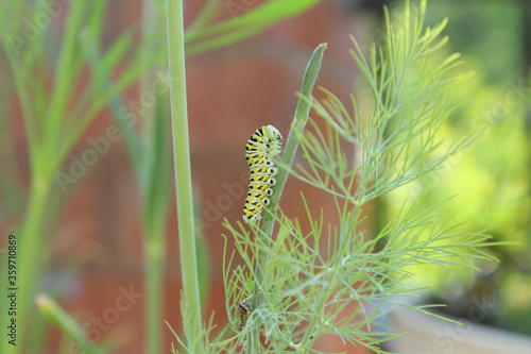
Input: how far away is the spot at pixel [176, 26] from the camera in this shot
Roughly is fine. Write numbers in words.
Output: three hundred four millimetres
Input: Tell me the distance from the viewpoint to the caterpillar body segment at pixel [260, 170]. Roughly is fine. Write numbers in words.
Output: three hundred fifty-four millimetres
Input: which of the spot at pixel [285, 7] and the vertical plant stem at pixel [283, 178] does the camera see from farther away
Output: the spot at pixel [285, 7]
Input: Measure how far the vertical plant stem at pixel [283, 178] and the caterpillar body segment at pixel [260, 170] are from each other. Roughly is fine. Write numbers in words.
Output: fifty-three millimetres
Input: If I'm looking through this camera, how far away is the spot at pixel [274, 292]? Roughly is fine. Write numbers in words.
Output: three hundred forty-three millimetres
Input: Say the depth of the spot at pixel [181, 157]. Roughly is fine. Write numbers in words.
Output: three hundred two millimetres
